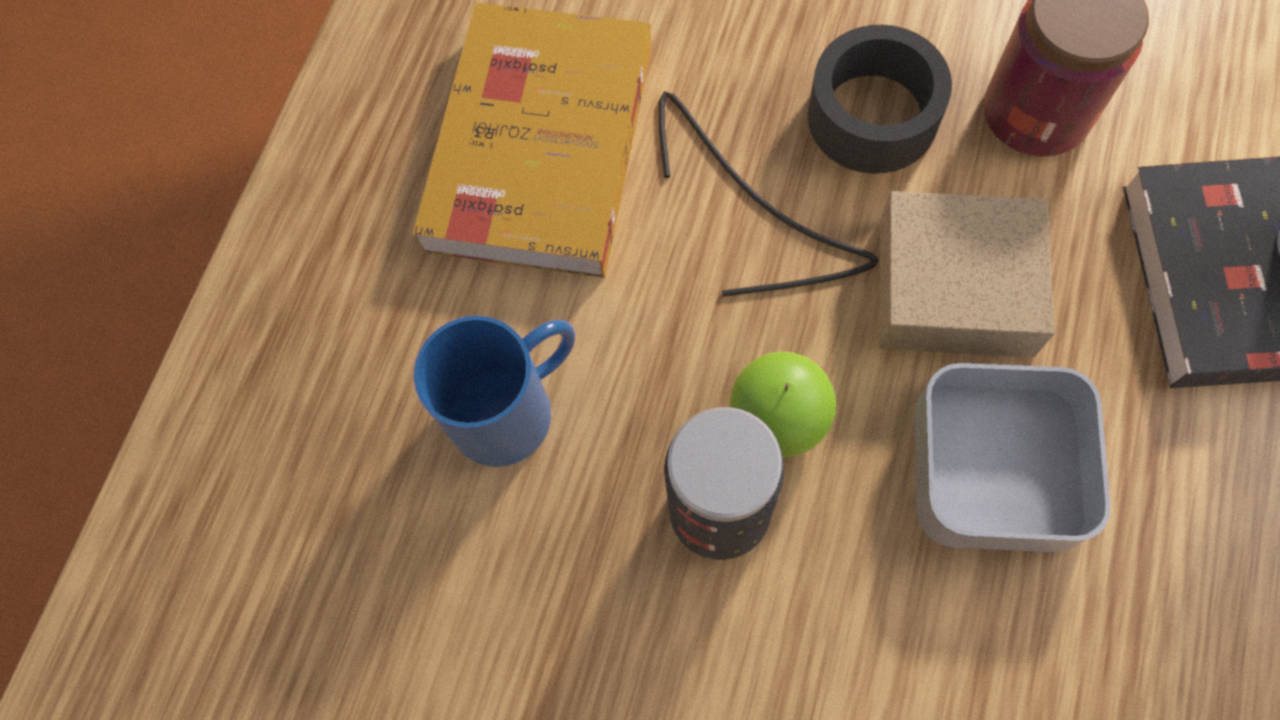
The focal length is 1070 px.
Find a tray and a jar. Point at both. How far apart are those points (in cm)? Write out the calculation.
Tray: pixel (1010, 458), depth: about 74.6 cm
Jar: pixel (722, 482), depth: about 61.2 cm
Offset across the image: about 21.1 cm
Depth offset = 74.6 - 61.2 = 13.4 cm
Total distance = sqrt(offset across the image^2 + depth offset^2) = sqrt(21.1^2 + 13.4^2) = 25.0 cm
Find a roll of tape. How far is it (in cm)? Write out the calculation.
Location: (894, 64)
Edge pixels: (853, 170), (901, 27)
Size in the image = sqrt((901 - 853)^2 + (170 - 27)^2) = 151 px
True size: about 11.4 cm
Distance from the camera = focal length * true size / size in the image = 1070 * 11.4 / 151 = 80.8 cm
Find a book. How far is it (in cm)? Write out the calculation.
Location: (536, 140)
Edge pixels: (444, 118), (629, 156)
Size in the image = sqrt((629 - 444)^2 + (156 - 118)^2) = 189 px
True size: about 14.8 cm
Distance from the camera = focal length * true size / size in the image = 1070 * 14.8 / 189 = 83.8 cm
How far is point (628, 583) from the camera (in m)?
0.733
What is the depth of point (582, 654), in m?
0.719
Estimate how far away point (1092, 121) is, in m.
0.788
